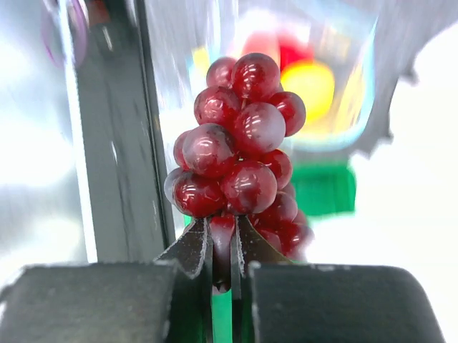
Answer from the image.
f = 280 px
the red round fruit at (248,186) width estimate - 21 mm
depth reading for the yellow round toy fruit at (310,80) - 356 mm
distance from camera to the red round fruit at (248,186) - 104 mm
